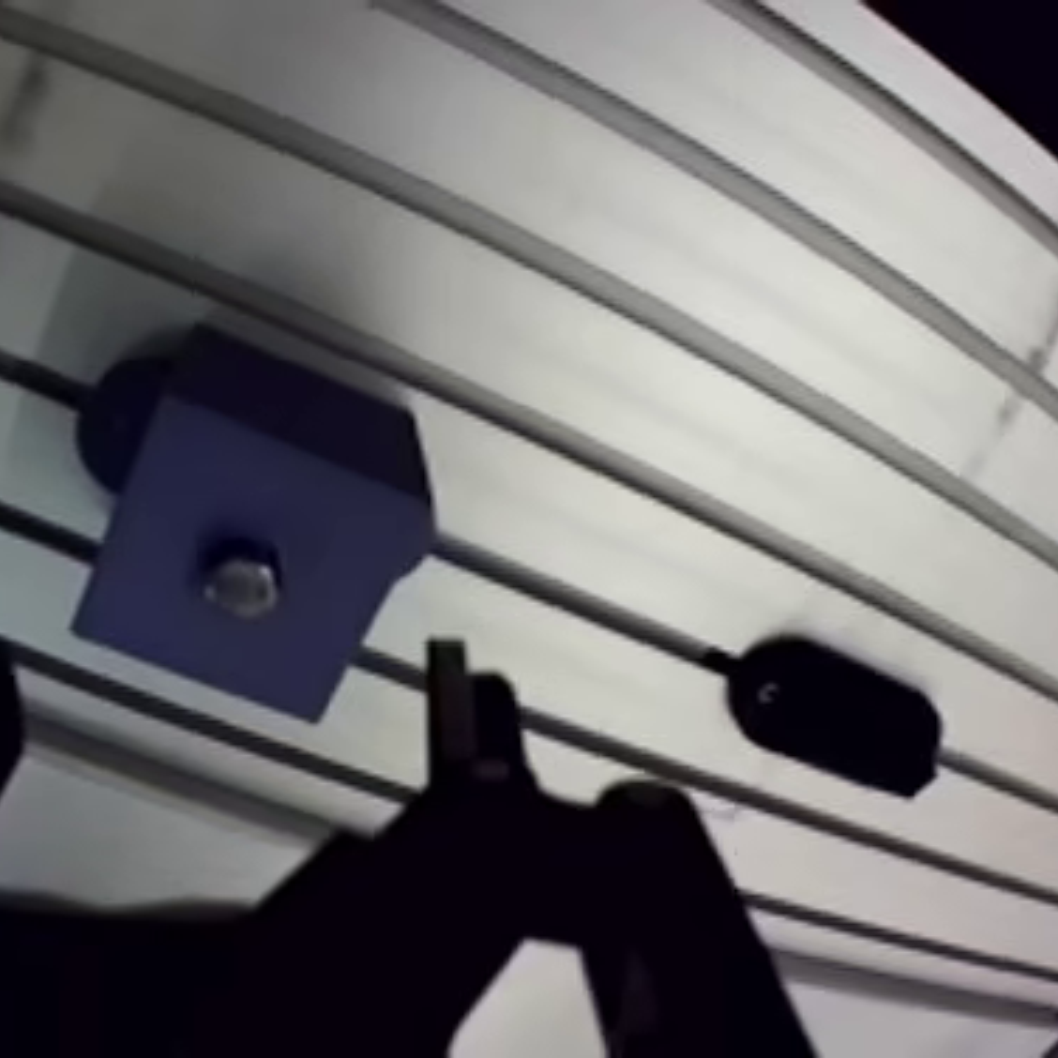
<question>Is the blue-grey fixture block more than 100 mm wide, edge to edge?
A) Yes
B) No</question>
<answer>B) No</answer>
